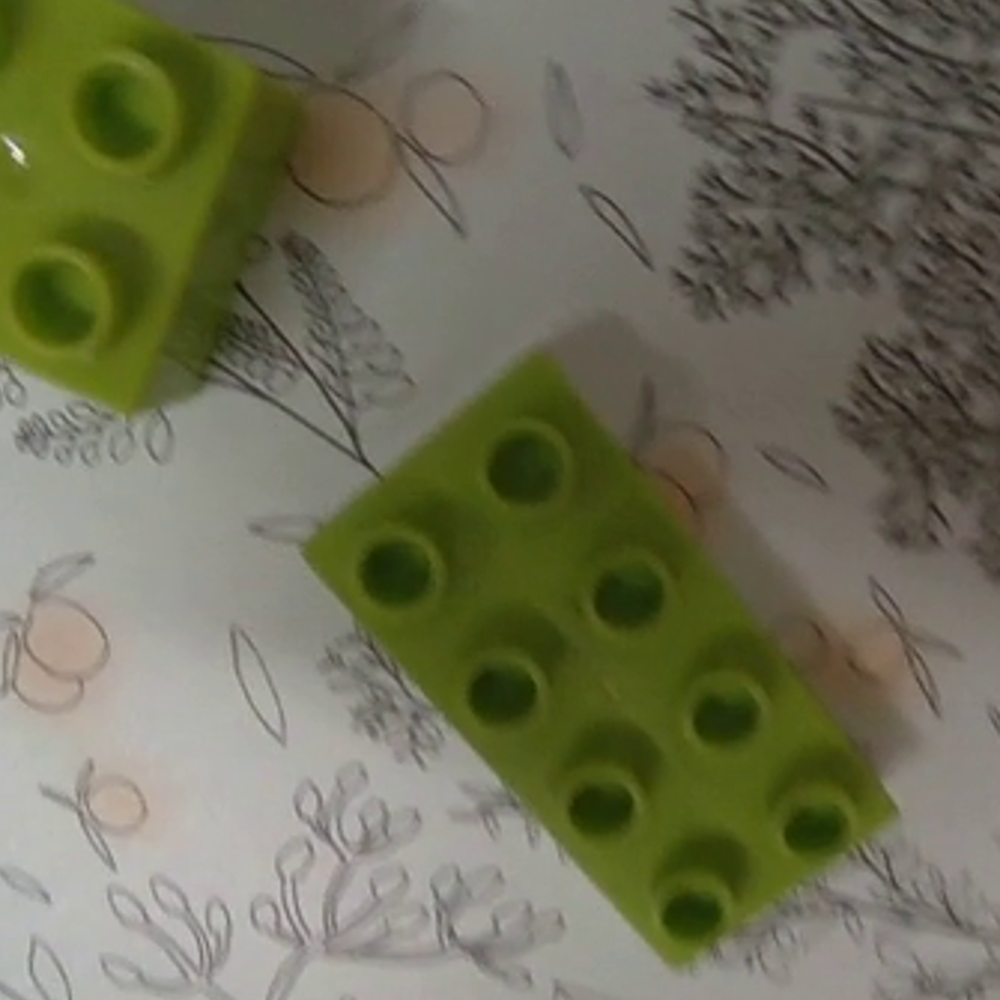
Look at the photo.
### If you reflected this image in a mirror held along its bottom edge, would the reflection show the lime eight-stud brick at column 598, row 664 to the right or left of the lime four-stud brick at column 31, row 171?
right

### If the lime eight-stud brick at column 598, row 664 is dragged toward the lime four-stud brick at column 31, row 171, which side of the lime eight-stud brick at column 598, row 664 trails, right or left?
right

